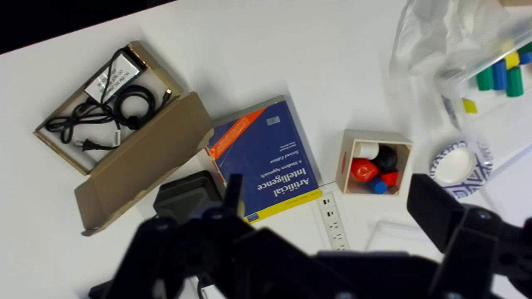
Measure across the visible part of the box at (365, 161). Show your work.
True span ≈ 14.8 cm
Edge pixels: (338, 160), (406, 165)
Span in the image = √((406 − 338)² + (165 − 160)²) = 68 px
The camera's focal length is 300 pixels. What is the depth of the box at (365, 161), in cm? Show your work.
Distance = focal length × true span / span in the image = 300 × 14.8 / 68 = 65.3 cm
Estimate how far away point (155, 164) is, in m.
0.536
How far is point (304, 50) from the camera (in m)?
0.606
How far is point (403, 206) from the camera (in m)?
0.771
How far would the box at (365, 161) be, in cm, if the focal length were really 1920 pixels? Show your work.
Distance = focal length × true span / span in the image = 1920 × 14.8 / 68 = 417.9 cm
